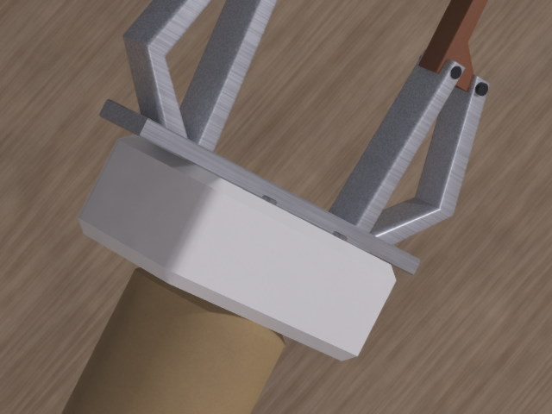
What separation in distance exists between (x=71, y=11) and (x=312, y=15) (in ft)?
0.603

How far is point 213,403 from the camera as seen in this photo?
65.0 cm

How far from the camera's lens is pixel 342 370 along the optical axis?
158.9cm

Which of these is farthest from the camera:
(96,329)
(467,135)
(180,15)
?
(96,329)

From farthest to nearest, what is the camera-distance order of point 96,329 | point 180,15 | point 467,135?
point 96,329 → point 467,135 → point 180,15

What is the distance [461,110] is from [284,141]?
0.897m

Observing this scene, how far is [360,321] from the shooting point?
2.222 feet

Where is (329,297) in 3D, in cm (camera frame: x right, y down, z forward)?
(1.7, 2.8, 66.5)

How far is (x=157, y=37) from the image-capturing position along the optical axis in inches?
24.34

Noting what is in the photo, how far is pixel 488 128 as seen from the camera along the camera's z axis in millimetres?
1605

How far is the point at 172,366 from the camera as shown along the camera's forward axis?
0.646 meters

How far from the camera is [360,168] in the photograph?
2.298 feet

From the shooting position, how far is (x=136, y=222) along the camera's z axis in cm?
64.1

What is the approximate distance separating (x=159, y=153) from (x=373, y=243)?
86 mm

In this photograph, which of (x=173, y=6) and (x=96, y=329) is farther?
(x=96, y=329)

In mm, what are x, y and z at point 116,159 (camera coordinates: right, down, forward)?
(-50, -15, 657)

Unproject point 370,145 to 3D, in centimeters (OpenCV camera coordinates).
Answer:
(3.1, -2.0, 70.2)

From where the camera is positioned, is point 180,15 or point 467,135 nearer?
point 180,15

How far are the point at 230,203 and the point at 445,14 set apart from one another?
0.119 m

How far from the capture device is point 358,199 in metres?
0.695

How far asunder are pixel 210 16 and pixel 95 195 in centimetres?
96.5

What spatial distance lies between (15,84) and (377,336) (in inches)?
13.14

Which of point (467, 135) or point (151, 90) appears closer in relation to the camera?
point (151, 90)
